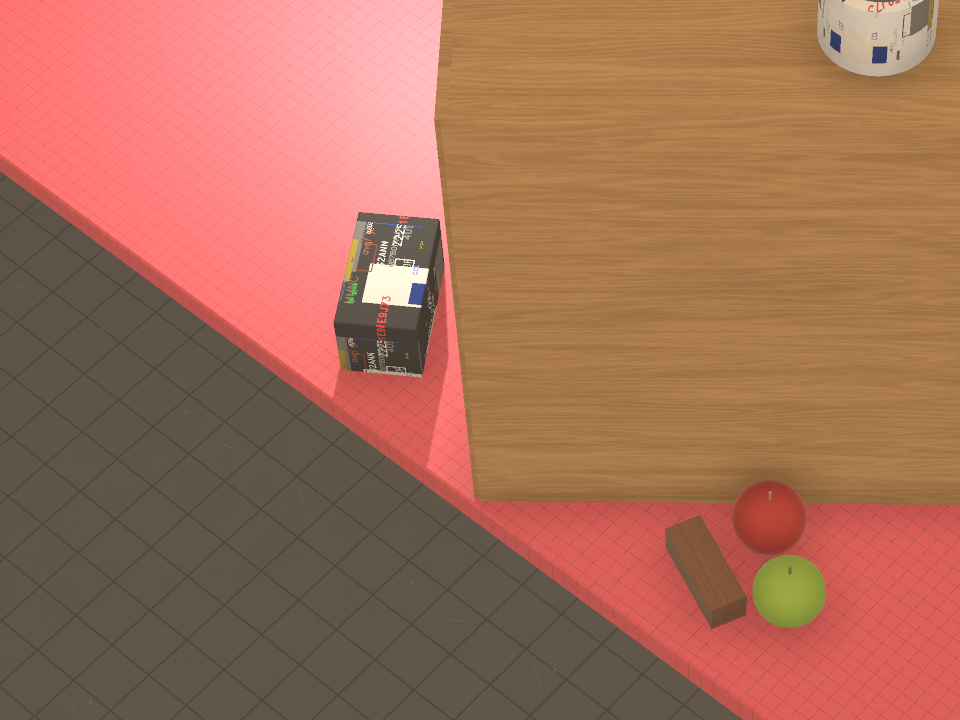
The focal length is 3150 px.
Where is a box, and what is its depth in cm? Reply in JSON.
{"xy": [389, 294], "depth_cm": 274.9}
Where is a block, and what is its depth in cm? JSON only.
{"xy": [705, 571], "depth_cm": 261.4}
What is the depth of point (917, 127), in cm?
227.4
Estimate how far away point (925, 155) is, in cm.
229.9
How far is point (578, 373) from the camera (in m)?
2.543
